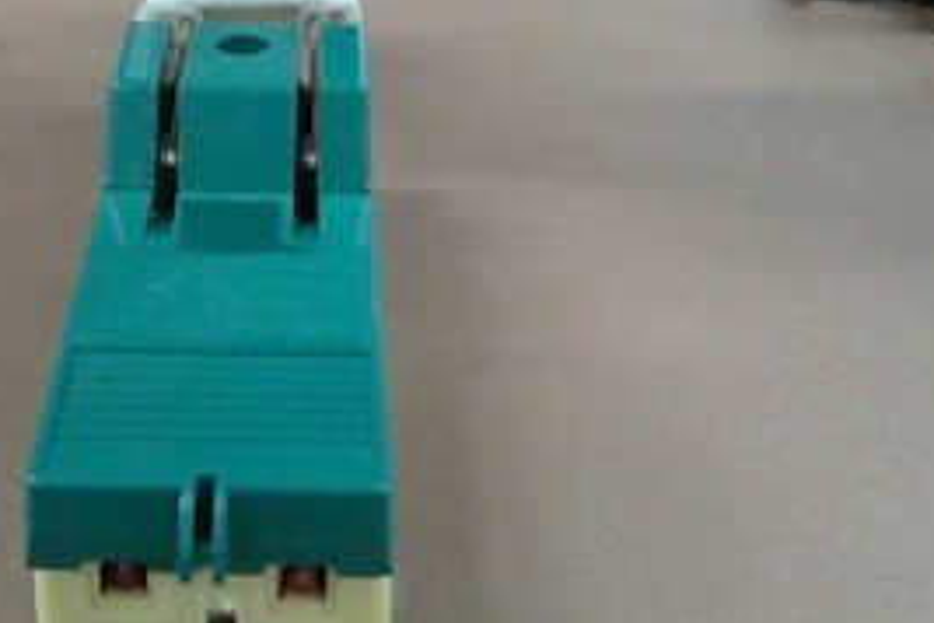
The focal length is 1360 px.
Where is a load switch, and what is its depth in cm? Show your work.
Location: (215, 334)
Edges: (71, 301), (383, 301)
Size in pixels = 383 - 71 = 312 px
Actual size ~ 4.2 cm
Distance = focal length * actual size / size in pixels = 1360 * 4.2 / 312 = 18.3 cm
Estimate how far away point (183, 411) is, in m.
0.165
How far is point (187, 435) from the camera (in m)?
0.161
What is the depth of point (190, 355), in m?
0.175
